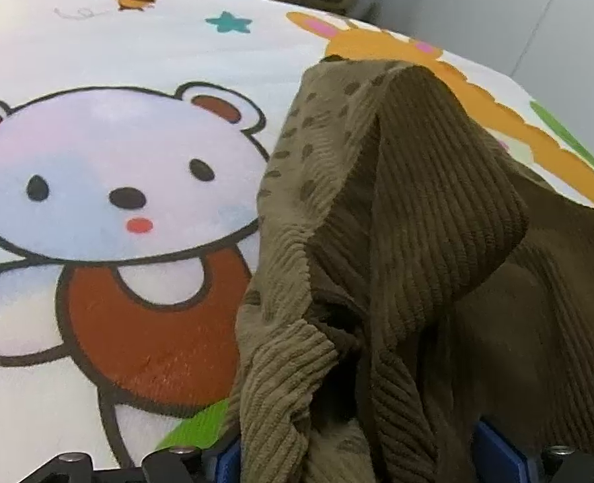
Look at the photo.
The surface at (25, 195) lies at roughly 25.7 centimeters from the camera.
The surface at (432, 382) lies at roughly 12.9 centimeters from the camera.
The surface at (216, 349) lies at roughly 20.9 centimeters from the camera.
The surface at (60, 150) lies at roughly 29.2 centimeters from the camera.
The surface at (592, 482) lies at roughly 7.2 centimeters from the camera.
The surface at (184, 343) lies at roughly 20.7 centimeters from the camera.
